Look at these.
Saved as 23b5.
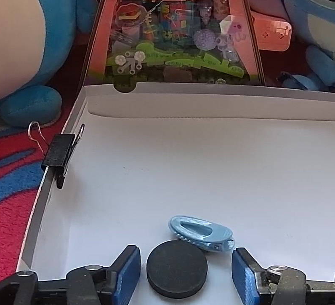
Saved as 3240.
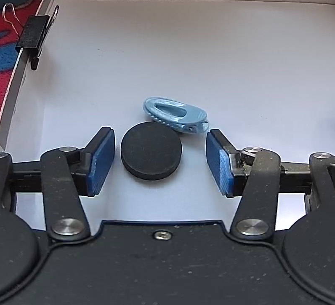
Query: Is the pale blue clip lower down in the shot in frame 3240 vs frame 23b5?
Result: no
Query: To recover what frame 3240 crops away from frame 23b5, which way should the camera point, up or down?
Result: up
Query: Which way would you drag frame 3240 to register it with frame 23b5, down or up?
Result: down
